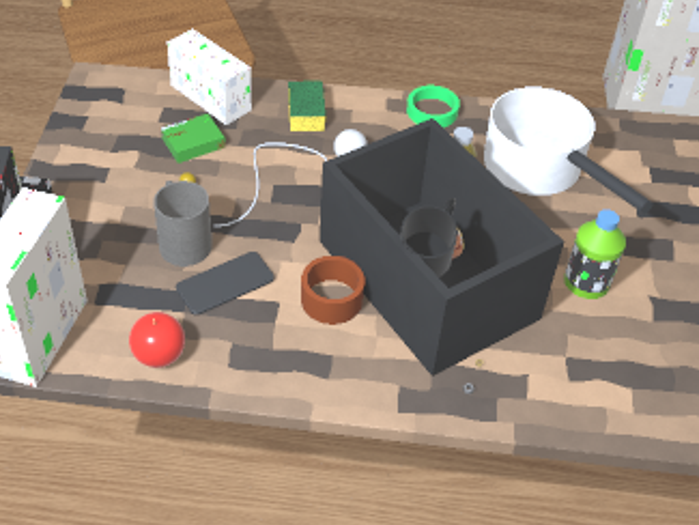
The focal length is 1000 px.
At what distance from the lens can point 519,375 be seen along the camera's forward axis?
1434 mm

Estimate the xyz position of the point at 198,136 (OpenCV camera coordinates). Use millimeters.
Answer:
(-259, -217, 1694)

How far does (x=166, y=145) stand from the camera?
5.620 ft

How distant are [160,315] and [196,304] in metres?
0.10

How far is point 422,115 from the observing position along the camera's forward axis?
5.791ft

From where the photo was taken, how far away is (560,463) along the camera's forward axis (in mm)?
2285

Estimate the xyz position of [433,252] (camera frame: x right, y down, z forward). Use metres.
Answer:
(0.120, -0.015, 1.448)

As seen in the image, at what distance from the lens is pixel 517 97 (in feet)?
5.66

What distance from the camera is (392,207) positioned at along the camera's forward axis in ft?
5.29

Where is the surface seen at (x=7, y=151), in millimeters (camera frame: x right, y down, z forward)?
(-477, -155, 1363)

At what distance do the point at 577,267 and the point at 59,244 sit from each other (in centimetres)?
75.0

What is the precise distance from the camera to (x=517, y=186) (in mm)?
1674

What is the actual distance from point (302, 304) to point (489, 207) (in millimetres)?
311

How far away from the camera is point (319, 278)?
59.82 inches

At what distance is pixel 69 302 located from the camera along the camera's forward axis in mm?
1416
